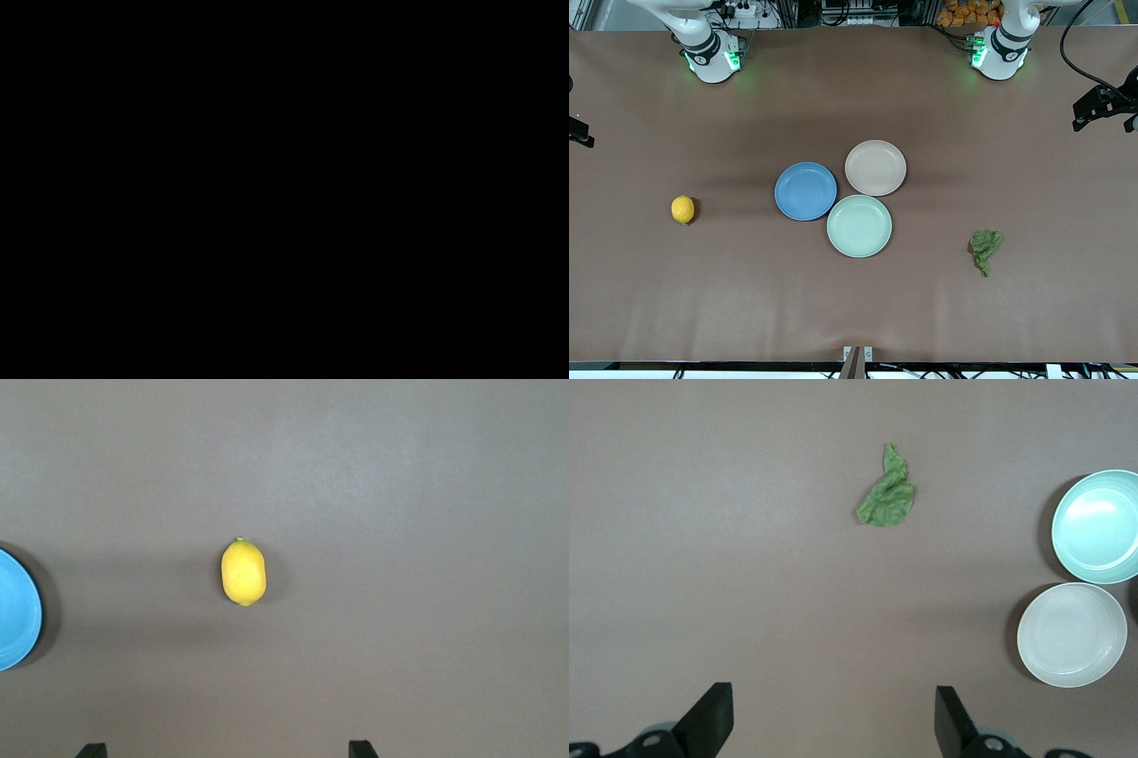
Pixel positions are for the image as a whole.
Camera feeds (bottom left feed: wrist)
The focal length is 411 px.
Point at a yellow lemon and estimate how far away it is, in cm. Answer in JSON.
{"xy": [244, 572], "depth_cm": 53.6}
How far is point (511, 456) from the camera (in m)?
0.56
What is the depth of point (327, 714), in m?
0.64
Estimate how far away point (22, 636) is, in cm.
59.9
